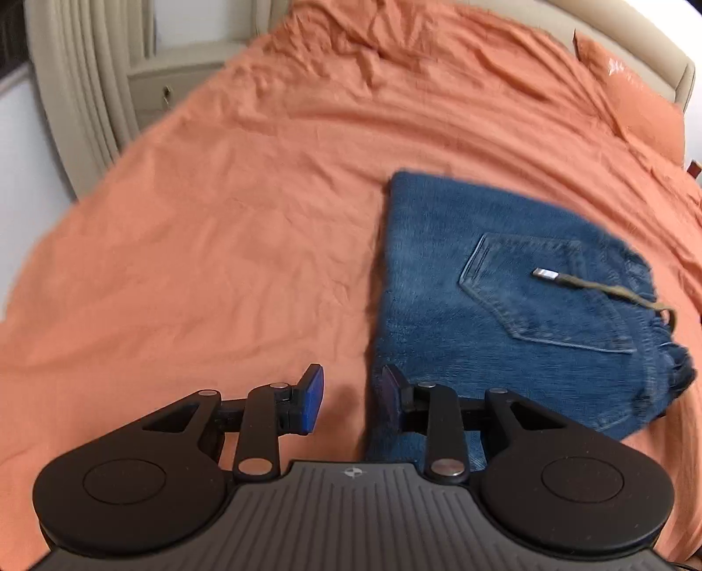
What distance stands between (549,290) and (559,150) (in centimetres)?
41.6

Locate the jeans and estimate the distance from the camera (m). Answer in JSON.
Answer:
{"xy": [496, 308], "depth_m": 0.198}

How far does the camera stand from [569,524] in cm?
3.7

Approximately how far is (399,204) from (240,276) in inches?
5.53

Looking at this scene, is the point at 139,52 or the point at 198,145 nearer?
the point at 198,145

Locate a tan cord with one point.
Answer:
(614,290)

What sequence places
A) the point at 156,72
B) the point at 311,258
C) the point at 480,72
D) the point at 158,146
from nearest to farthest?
1. the point at 311,258
2. the point at 158,146
3. the point at 480,72
4. the point at 156,72

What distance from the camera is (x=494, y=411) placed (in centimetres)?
8.2

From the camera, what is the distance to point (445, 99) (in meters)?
0.482

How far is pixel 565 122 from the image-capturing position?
1.894 ft

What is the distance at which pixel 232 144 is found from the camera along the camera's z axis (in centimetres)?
30.1

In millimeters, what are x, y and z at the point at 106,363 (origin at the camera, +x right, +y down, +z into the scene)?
(-147, 42, 155)

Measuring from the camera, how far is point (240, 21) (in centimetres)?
86.6

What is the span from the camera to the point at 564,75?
1.996 ft

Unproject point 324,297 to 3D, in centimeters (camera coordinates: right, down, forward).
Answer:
(-1.7, 0.2, 21.8)

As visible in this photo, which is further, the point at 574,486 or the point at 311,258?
the point at 311,258

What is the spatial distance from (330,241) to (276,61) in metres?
0.548

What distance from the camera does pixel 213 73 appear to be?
0.777 meters

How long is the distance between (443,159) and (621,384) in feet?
0.970
